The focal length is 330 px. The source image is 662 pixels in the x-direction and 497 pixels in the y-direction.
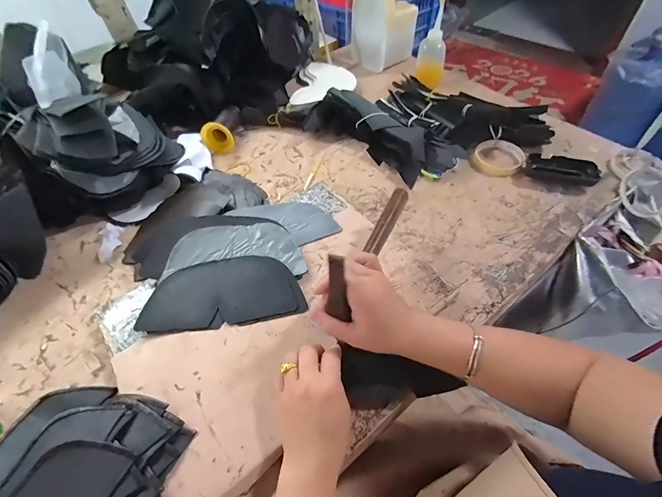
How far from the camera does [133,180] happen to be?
0.568m

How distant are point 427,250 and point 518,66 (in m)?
2.333

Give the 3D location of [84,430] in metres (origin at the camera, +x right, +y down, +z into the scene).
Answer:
(-0.256, 0.189, 0.346)

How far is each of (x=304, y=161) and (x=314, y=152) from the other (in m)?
0.031

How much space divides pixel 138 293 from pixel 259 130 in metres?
0.418

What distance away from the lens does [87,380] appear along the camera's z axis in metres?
0.418

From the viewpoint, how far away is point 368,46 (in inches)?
32.36

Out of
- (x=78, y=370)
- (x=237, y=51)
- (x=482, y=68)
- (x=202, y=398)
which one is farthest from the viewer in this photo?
(x=482, y=68)

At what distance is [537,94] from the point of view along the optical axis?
74.14 inches

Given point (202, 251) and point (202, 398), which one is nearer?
point (202, 398)

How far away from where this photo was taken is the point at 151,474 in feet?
1.074

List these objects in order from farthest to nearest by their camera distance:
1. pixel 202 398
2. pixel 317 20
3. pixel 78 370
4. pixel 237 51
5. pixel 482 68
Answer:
pixel 482 68 > pixel 317 20 > pixel 237 51 > pixel 78 370 > pixel 202 398

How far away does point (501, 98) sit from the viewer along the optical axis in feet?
2.327

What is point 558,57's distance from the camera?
2.059 meters

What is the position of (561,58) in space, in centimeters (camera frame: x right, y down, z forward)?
(140.9, -116.5, 204.2)

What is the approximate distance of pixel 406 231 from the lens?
53.4 cm

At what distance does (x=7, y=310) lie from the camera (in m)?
0.487

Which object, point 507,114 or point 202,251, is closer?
point 202,251

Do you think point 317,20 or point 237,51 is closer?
point 237,51

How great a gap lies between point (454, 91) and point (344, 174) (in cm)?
33.7

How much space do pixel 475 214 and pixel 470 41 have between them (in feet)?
7.962

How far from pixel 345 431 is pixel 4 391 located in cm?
43.1

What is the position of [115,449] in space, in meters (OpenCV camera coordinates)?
(-0.215, 0.201, 0.333)
